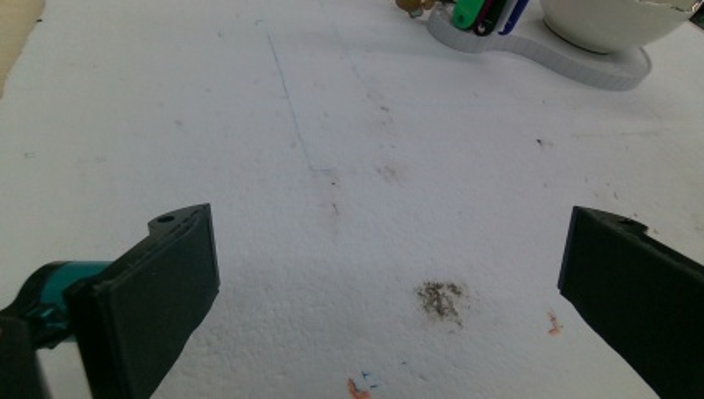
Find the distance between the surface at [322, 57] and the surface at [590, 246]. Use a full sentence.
The actual distance between the surface at [322, 57] and the surface at [590, 246] is close to 217 millimeters.

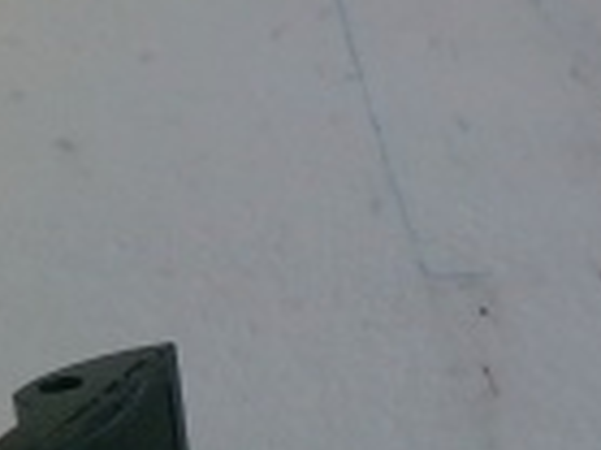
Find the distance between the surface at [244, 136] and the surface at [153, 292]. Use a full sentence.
The actual distance between the surface at [244, 136] and the surface at [153, 292] is close to 45 millimeters.

